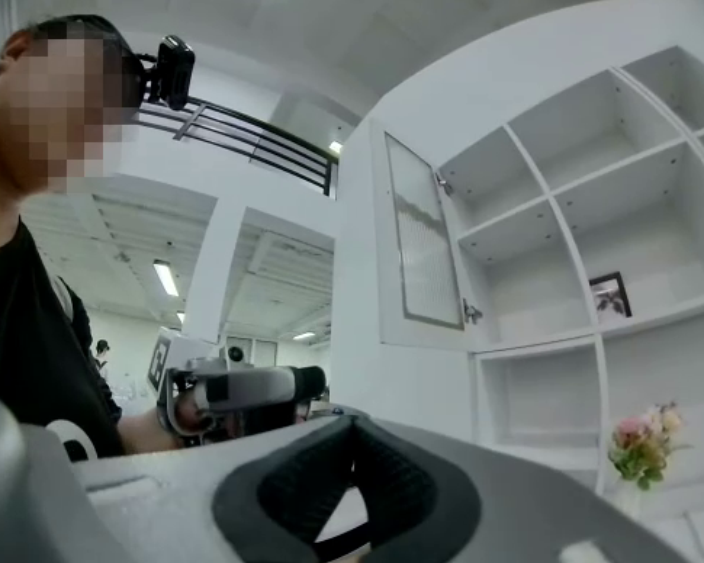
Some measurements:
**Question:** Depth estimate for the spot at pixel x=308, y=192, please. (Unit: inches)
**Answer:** About 76.4 in

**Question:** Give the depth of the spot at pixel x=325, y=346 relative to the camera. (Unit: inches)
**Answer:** About 226.7 in

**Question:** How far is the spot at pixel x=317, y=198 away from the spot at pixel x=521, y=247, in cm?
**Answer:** About 175.4 cm

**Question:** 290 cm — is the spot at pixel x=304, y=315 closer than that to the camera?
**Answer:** No

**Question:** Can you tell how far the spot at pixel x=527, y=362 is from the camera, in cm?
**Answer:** About 53.0 cm

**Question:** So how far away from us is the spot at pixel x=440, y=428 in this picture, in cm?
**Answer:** About 73.3 cm

